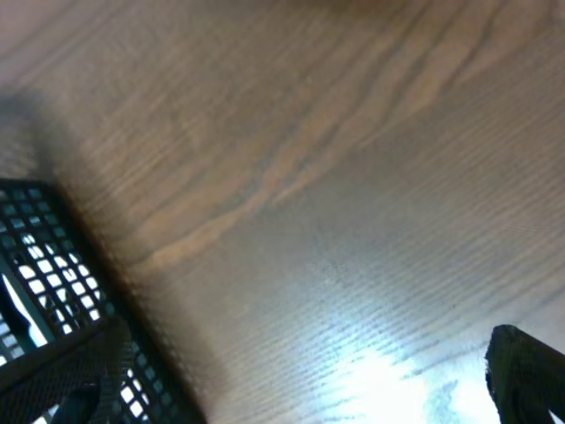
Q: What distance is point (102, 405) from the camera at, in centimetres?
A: 8.9 centimetres.
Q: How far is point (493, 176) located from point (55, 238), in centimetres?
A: 32.6 centimetres.
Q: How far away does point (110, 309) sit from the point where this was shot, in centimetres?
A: 31.1 centimetres.
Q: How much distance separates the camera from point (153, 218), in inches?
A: 12.5 inches.
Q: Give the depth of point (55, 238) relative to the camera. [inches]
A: 12.1 inches.
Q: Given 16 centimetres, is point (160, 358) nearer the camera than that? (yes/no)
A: No.
